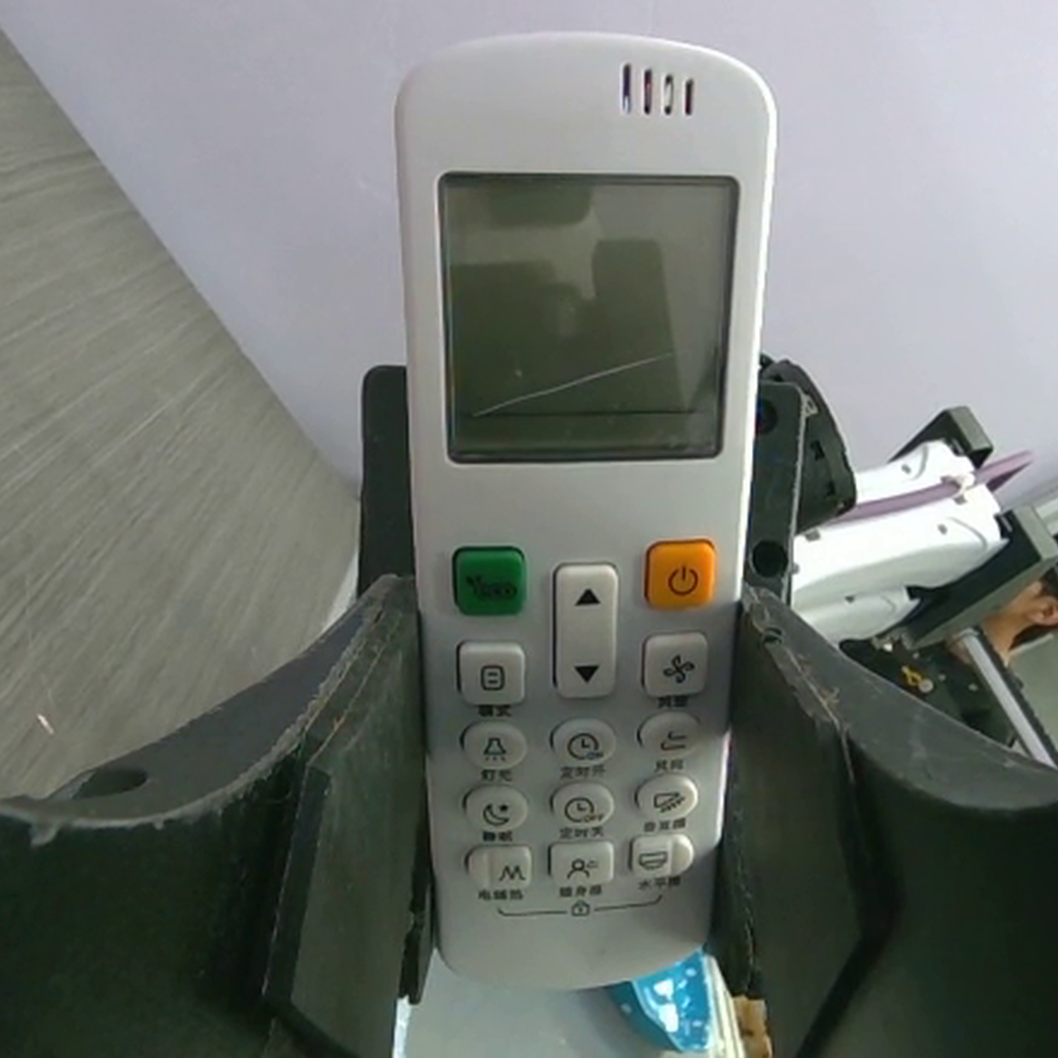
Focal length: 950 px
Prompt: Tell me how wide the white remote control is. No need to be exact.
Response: Approx. 4 cm.

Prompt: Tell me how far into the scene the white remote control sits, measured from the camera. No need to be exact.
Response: Approx. 10 cm.

